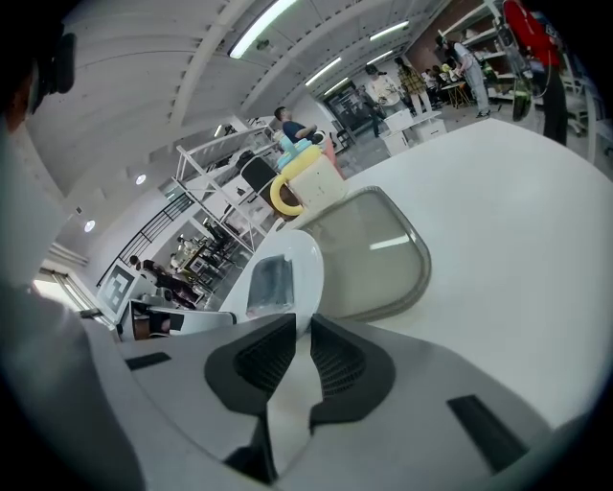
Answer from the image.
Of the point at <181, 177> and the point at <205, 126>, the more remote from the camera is the point at <205, 126>.
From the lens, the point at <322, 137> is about 30cm away.
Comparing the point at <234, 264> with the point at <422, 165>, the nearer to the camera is the point at <422, 165>.
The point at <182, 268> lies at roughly 226cm from the camera.
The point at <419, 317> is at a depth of 9cm.
